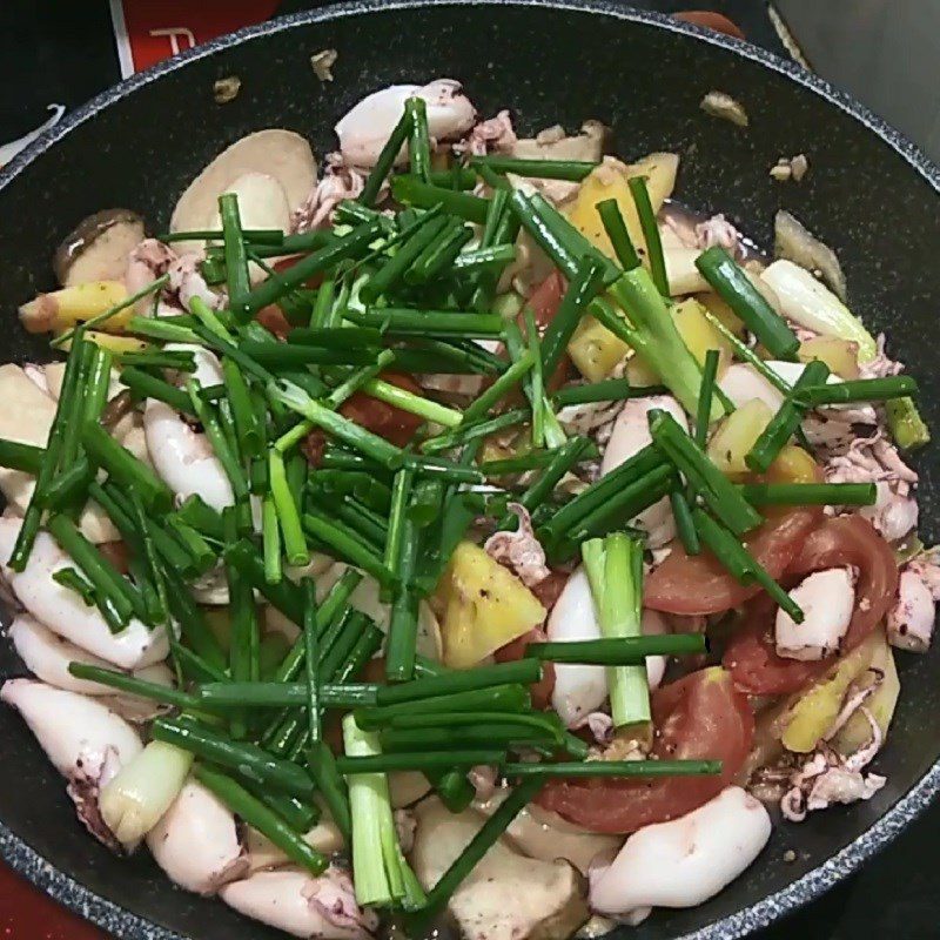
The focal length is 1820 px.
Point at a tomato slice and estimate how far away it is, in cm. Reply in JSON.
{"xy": [678, 737], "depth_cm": 44.9}
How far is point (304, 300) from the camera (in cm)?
48.6
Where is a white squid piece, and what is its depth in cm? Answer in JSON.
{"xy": [682, 859], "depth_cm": 43.6}
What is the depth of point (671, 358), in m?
0.48
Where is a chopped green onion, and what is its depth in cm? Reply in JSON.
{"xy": [617, 767], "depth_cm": 43.6}
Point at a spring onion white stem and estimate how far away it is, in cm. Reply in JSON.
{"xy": [619, 617], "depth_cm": 44.7}
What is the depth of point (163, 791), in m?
0.45
